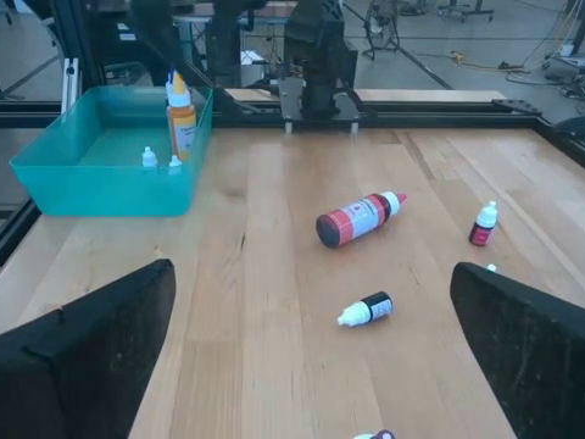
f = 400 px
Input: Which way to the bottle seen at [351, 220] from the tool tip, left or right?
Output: right
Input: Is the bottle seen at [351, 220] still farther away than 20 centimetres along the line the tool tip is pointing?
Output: yep
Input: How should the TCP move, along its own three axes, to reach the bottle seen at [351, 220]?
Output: 6.3 centimetres right, 8.7 centimetres down and 27.5 centimetres forward
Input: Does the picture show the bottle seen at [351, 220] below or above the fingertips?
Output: above
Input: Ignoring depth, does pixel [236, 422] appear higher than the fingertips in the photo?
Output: nope
